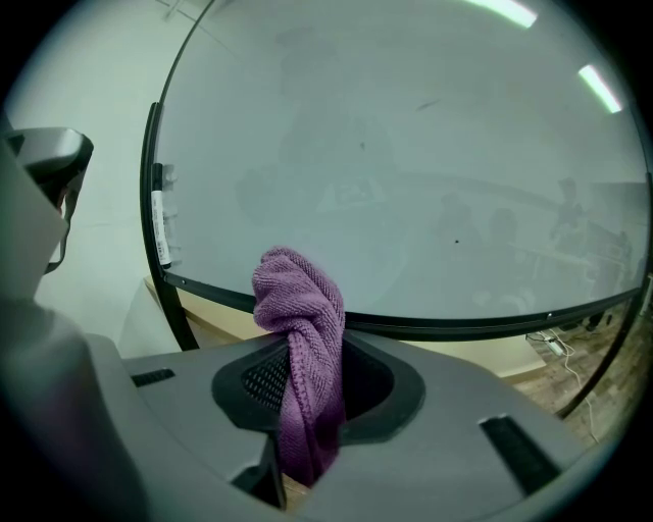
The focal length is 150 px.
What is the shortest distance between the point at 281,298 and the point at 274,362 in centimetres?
3.8

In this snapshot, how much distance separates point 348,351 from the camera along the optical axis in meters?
0.089

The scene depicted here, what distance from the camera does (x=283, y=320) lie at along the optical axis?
9.0 cm

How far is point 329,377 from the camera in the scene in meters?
0.081

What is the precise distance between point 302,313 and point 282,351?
2.6 centimetres

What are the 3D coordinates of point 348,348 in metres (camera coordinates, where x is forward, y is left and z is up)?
(0.089, -0.015, -0.058)

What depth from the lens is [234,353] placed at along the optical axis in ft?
0.214

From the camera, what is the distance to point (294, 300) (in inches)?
3.54

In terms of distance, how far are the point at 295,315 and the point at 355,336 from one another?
4.2 cm

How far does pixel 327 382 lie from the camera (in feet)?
0.262

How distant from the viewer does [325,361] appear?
3.30 inches

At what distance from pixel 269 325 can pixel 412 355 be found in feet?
0.280

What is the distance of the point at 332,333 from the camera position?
89 mm

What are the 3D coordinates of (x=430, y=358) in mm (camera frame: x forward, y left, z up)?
(61, -54, -51)

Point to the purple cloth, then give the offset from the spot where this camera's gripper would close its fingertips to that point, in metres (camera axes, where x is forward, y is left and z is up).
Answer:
(299, 305), offset (-0.018, 0.008, 0.024)
